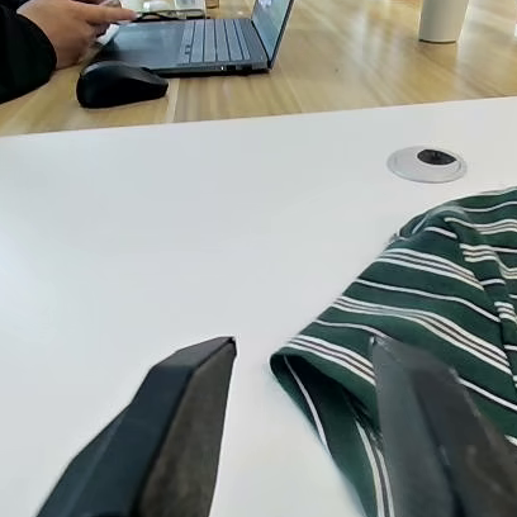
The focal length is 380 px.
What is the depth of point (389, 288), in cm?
19.5
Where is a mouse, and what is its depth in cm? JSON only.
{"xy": [108, 82], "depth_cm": 40.4}
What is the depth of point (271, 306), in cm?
19.6
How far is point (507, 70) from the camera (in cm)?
46.2
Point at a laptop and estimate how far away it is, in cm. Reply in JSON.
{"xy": [203, 47], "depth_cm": 51.2}
